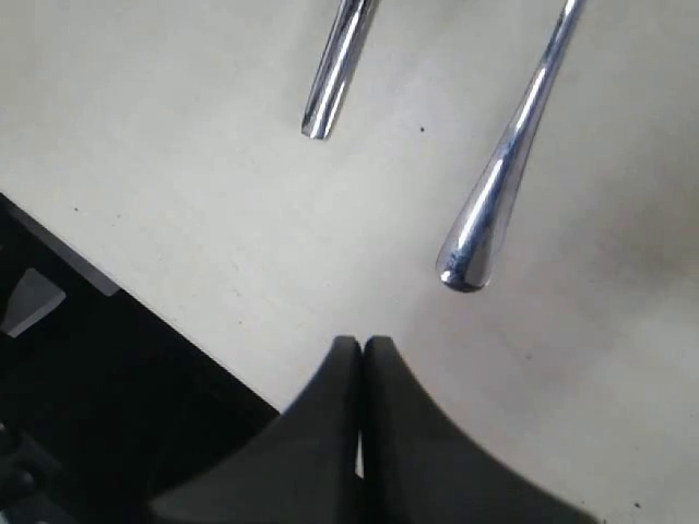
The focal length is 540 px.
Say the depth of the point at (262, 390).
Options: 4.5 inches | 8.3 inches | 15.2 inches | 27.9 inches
8.3 inches
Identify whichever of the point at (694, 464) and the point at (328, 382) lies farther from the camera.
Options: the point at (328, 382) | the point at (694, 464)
the point at (694, 464)
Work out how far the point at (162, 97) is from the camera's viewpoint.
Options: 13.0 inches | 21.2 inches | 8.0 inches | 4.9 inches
8.0 inches
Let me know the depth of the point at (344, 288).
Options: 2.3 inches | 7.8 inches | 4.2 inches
7.8 inches
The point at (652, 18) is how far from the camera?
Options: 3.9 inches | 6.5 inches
6.5 inches
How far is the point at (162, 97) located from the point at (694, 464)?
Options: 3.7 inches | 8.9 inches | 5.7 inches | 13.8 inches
8.9 inches
